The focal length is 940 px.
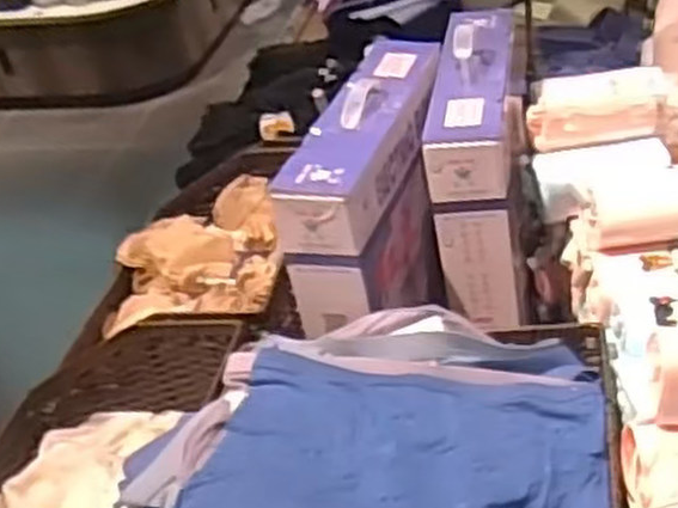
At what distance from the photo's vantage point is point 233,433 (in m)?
0.889

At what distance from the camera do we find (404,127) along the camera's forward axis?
1138mm

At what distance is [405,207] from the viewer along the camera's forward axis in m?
1.157

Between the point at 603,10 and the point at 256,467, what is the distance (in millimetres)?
1564

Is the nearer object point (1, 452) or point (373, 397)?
point (373, 397)

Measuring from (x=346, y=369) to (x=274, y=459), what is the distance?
0.153 m

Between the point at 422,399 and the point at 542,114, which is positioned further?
the point at 542,114

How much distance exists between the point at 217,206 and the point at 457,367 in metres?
0.595

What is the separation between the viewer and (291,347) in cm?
100.4

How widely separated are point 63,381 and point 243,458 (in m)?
0.447

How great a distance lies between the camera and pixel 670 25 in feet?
4.933

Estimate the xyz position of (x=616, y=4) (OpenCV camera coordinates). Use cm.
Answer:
(63.0, -56.6, 212.9)

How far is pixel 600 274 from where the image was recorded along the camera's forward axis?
1017 millimetres

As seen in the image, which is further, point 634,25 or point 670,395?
point 634,25

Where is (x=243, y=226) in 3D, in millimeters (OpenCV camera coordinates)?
(-127, -36, 1426)

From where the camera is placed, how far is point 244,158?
1.513 m

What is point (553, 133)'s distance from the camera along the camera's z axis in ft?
3.633

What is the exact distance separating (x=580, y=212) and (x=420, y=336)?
0.236 metres

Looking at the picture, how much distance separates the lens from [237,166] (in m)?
1.510

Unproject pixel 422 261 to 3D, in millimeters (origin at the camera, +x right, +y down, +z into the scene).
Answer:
(110, 9, 1211)

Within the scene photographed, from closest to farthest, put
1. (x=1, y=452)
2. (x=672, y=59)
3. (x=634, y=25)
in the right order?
(x=1, y=452) < (x=672, y=59) < (x=634, y=25)

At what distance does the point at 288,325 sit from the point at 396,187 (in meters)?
0.207

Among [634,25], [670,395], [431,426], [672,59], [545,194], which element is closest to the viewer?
[670,395]
